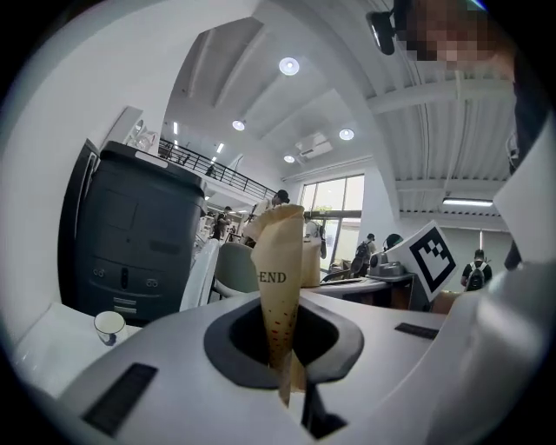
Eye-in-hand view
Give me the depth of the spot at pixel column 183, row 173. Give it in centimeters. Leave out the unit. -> 41.4
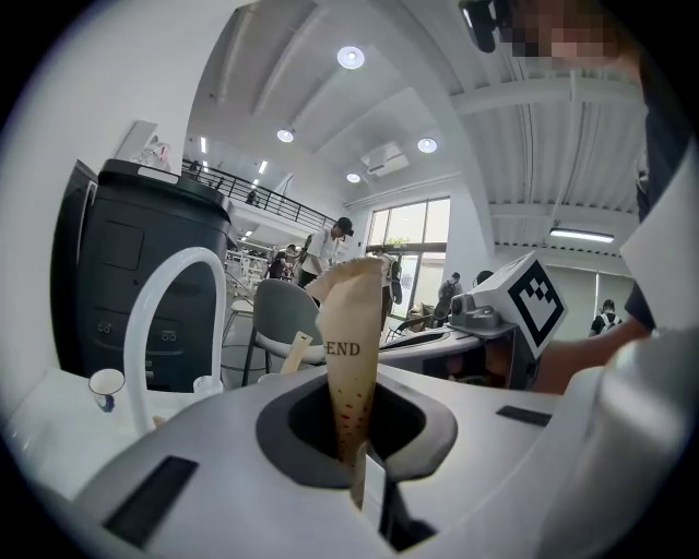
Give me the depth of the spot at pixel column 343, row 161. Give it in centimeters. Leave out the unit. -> 510.3
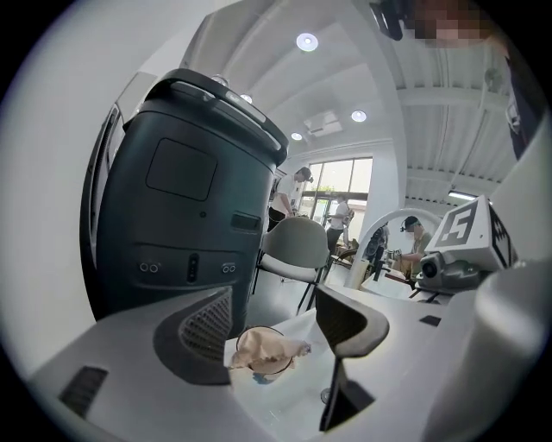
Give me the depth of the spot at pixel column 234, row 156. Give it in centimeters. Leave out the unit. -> 34.5
